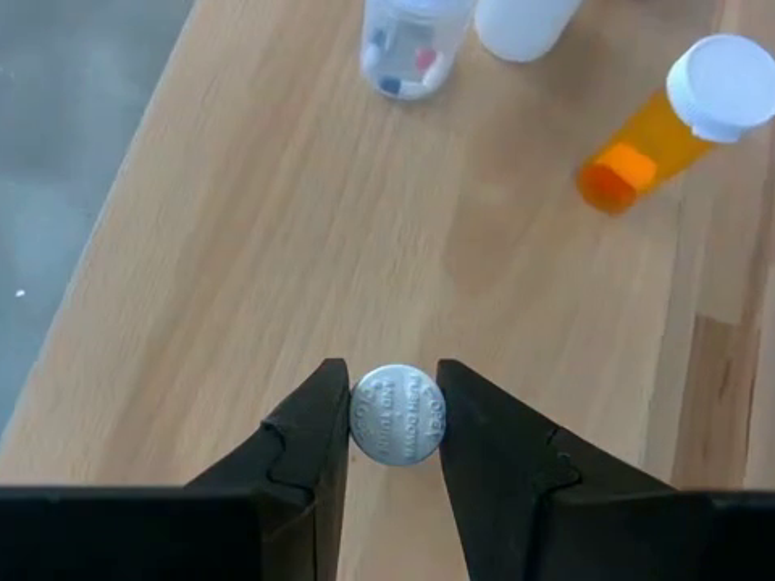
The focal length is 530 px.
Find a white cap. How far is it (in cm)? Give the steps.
Position in the image: (732, 84)
Opposite edges: (689, 124), (765, 49)
Apparent size = sqrt((765 - 689)^2 + (124 - 49)^2) = 107 px
Physical size ≈ 2.7 cm
Depth = focal length * physical size / apparent size = 530 * 2.7 / 107 = 13.4 cm
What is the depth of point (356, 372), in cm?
16.9
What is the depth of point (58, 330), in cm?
16.7
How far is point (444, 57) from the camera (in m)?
0.179
